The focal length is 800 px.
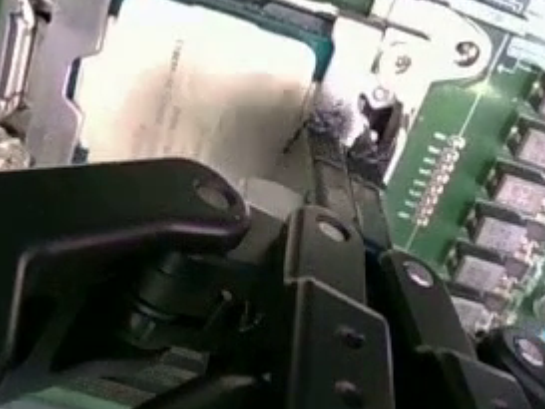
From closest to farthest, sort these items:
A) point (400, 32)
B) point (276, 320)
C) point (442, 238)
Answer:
1. point (276, 320)
2. point (400, 32)
3. point (442, 238)

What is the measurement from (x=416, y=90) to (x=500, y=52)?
0.71 inches

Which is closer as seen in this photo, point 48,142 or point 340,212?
point 340,212

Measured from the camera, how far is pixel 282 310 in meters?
0.10

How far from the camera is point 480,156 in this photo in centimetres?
16.7

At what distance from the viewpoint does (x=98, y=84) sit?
0.16 metres

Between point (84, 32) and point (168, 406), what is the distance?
0.09 m

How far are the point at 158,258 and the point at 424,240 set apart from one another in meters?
0.09

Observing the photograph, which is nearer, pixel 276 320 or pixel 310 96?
pixel 276 320

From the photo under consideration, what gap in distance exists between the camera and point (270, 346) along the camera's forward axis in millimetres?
93

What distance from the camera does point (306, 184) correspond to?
0.454 feet

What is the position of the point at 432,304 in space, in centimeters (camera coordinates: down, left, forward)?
(1.5, -2.3, 11.6)

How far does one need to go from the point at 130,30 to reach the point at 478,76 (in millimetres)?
69

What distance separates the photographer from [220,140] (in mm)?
160

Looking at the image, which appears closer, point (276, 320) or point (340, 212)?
point (276, 320)

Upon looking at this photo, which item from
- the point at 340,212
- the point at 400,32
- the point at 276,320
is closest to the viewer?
the point at 276,320

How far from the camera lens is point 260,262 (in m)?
0.11

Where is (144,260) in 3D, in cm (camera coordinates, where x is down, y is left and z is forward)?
(0.7, 1.7, 10.3)

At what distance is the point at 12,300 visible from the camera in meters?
0.08

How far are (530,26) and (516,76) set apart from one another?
1.0 cm

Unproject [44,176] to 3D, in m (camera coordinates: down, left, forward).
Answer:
(-0.003, 0.028, 0.098)

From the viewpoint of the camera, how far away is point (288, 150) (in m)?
0.16
